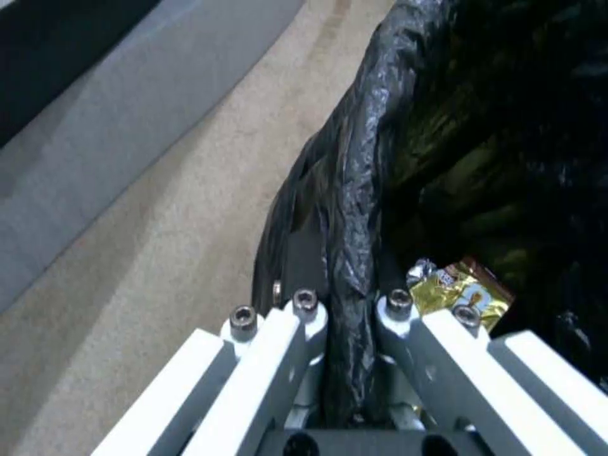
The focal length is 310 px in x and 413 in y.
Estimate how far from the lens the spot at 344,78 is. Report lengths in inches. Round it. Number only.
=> 29
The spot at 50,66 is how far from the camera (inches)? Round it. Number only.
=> 14
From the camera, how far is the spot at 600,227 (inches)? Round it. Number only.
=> 8
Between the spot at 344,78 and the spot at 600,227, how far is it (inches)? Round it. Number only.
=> 24
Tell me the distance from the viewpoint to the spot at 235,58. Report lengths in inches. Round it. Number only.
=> 26
